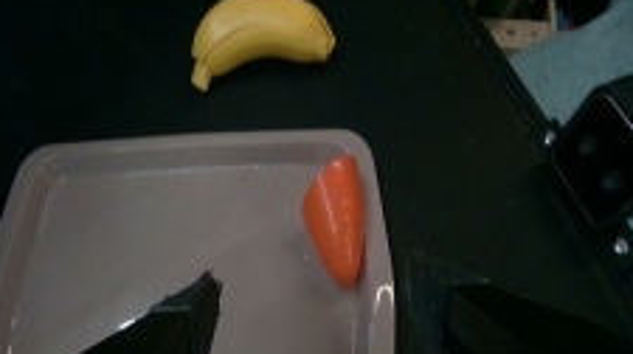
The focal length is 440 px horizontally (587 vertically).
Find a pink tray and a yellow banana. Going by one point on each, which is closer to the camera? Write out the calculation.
Pink tray: pixel (113, 273), depth: about 26.2 cm
Yellow banana: pixel (260, 35), depth: about 29.5 cm
Comparison: 26.2 < 29.5
Closer to the camera: pink tray
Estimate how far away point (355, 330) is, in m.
0.240
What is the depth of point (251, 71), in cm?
31.0
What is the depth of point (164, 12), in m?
0.336
